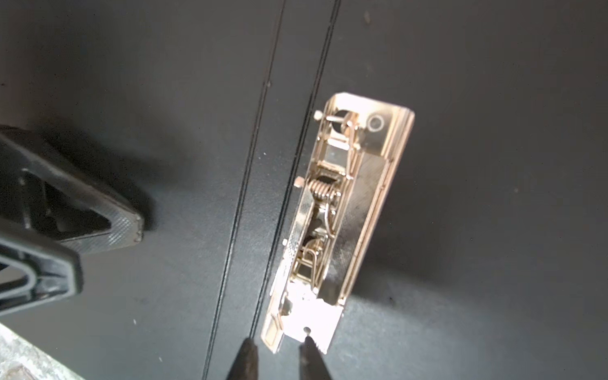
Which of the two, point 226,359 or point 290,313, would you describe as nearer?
point 290,313

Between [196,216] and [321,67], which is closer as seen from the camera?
[321,67]

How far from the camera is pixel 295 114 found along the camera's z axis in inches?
4.20

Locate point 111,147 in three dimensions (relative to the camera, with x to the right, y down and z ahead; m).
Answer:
(-0.098, -0.020, 0.130)

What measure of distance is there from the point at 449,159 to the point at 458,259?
0.112 feet

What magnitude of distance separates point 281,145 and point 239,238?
4.4 centimetres

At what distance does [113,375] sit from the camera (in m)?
0.162

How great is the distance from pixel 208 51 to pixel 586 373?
17.5 centimetres

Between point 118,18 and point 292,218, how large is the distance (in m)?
0.113

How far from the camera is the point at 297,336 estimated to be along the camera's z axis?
0.121 meters

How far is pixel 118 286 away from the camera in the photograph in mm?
147

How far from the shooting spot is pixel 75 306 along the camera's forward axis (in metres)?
0.159

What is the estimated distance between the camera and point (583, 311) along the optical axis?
3.85 inches

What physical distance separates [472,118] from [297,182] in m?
0.061

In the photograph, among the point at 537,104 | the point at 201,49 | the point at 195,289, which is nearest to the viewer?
the point at 537,104

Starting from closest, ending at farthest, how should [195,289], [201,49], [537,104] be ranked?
[537,104], [201,49], [195,289]

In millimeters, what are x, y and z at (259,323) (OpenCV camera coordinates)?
(-22, 60, 128)

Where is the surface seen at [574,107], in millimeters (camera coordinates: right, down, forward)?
(79, -22, 89)

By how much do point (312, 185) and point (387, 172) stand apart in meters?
0.027

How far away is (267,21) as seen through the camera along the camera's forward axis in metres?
0.103

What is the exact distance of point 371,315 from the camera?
114 mm

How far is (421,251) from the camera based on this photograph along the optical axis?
0.106m
